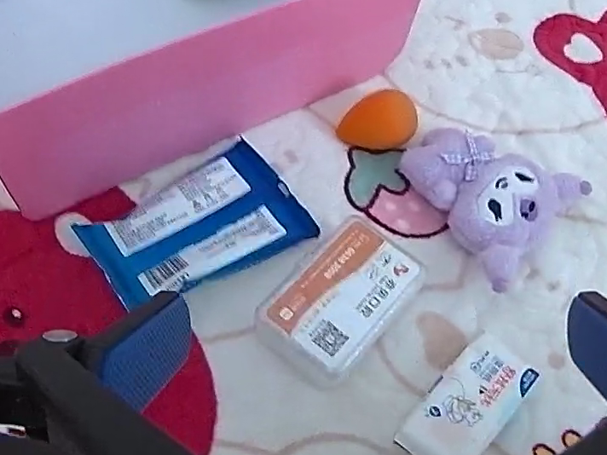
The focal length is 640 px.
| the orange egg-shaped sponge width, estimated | 0.053 m |
